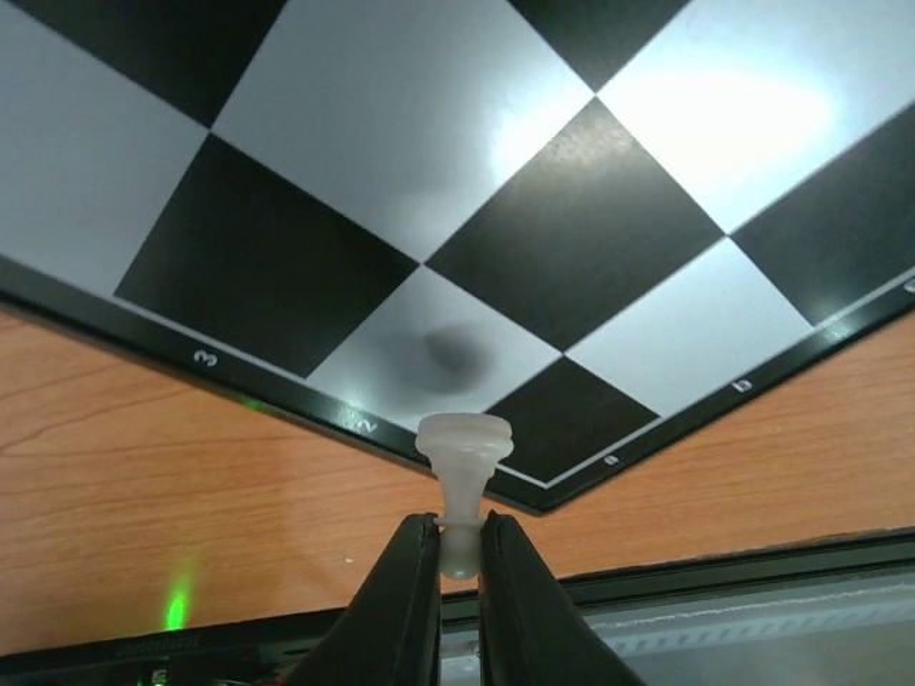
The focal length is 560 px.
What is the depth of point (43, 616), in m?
0.20
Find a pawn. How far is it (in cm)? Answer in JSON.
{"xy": [465, 446], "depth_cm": 9.0}
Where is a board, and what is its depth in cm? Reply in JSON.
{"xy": [586, 222], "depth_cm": 7.7}
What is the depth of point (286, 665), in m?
0.25
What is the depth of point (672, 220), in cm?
7.8
